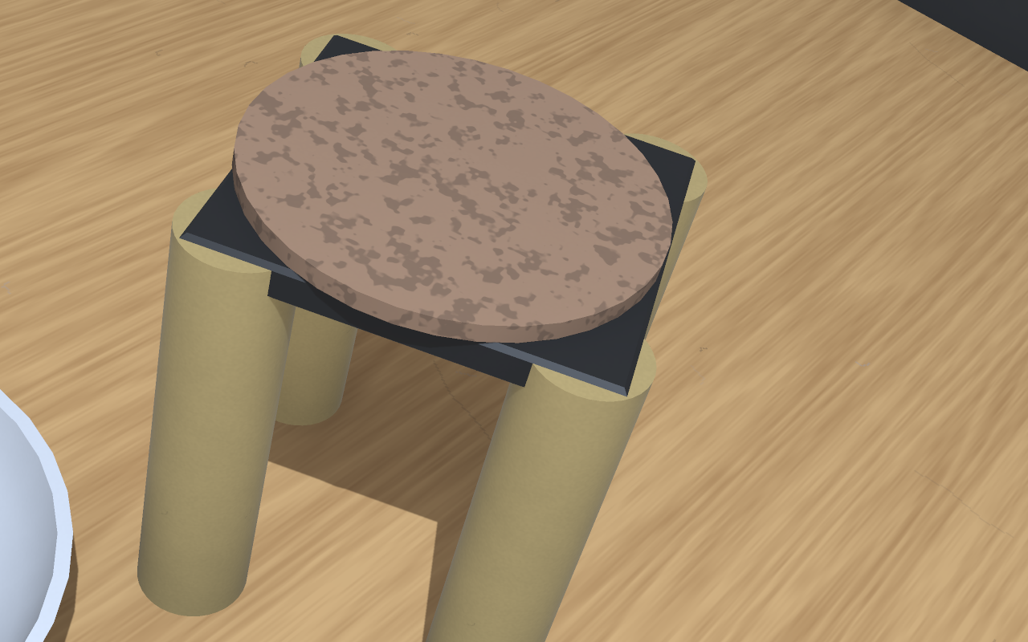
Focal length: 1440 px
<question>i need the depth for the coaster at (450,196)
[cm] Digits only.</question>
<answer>27.6</answer>
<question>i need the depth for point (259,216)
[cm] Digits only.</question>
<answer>25.9</answer>
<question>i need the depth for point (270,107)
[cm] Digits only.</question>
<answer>28.4</answer>
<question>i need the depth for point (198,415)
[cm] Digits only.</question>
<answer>27.7</answer>
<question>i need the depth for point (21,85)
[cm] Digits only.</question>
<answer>44.6</answer>
